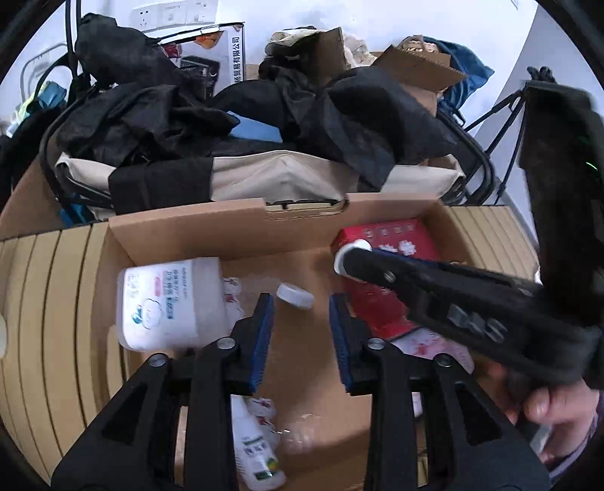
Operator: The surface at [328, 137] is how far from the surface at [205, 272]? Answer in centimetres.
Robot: Looks like 19.9cm.
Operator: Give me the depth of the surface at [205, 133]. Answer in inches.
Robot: It's roughly 12.1in from the lens.
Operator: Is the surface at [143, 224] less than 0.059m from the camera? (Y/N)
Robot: N
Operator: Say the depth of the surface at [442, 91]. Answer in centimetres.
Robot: 35.7cm, roughly.
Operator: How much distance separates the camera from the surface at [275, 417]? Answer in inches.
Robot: About 5.4in.
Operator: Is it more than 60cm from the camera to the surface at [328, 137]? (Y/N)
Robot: N
